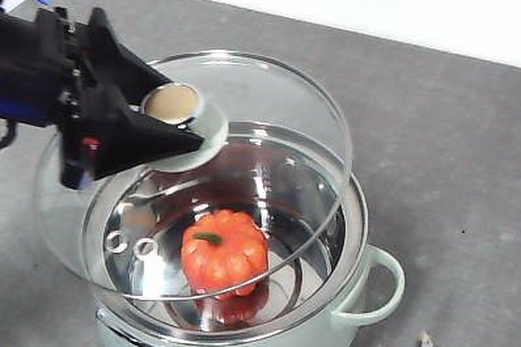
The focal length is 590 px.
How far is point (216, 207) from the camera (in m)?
0.583
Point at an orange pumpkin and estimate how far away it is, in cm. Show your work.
Position in the image: (223, 246)
Edges: (182, 262), (264, 235)
Size in the image = √((264 - 182)² + (262 - 235)²) = 86 px
True size ≈ 7.6 cm
Distance = focal length × true size / size in the image = 590 × 7.6 / 86 = 52.1 cm
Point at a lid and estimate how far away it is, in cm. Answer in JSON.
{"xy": [279, 170], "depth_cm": 54.1}
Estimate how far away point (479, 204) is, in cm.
63.6
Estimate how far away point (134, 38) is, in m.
0.912
